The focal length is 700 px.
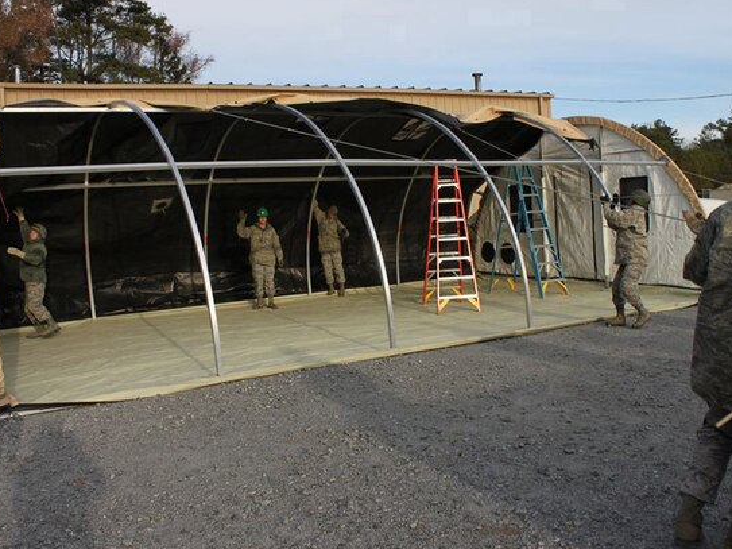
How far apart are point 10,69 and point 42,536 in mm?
24304

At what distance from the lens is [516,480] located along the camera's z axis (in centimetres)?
415

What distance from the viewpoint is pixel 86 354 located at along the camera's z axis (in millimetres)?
8519

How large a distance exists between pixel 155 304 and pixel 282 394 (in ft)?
19.7

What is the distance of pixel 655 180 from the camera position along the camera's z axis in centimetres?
1090

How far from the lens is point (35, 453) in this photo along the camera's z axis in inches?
206

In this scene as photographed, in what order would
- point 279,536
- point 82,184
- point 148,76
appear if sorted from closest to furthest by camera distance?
point 279,536
point 82,184
point 148,76

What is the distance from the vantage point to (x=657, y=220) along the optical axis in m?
11.1

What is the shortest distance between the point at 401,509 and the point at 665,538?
1.35m

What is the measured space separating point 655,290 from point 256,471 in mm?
8431

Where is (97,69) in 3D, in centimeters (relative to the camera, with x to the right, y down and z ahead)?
(-1048, -802, 2777)

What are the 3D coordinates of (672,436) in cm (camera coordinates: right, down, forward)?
(207, 109, 471)

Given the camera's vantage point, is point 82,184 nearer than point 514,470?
No

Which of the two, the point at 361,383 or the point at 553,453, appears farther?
the point at 361,383

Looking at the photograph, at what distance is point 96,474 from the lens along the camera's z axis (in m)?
4.75

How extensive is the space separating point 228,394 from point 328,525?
9.49 ft

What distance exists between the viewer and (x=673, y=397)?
5.59 metres

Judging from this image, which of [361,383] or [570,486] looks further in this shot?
[361,383]

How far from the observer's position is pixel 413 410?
566 centimetres

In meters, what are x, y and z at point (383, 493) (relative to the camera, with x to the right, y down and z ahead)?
(0.10, 1.27, 4.11)

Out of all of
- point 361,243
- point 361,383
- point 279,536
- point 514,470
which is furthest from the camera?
point 361,243

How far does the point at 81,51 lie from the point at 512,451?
28.6 m

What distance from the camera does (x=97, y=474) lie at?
474 centimetres
